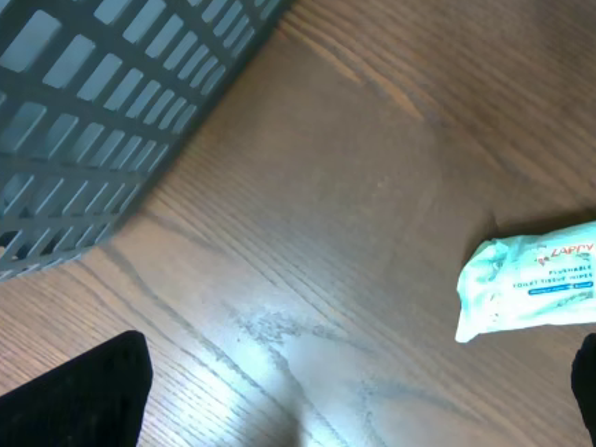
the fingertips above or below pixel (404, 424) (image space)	above
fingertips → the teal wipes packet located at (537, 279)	27.9cm
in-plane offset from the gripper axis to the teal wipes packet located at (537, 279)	right by 13.6cm and down by 13.0cm
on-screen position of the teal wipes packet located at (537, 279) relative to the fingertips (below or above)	above
